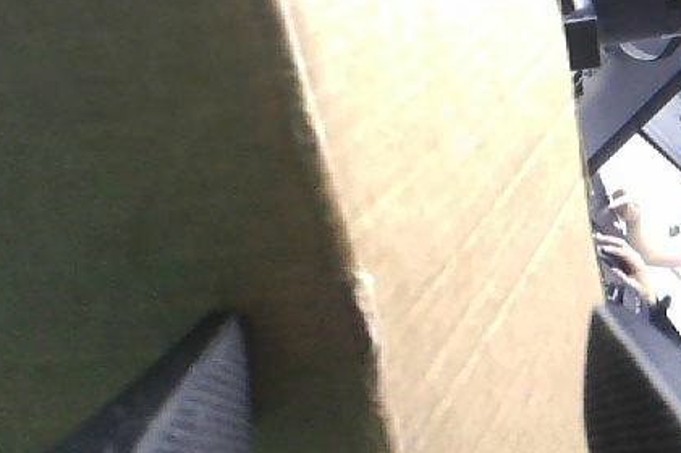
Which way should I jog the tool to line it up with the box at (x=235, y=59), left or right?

Left.

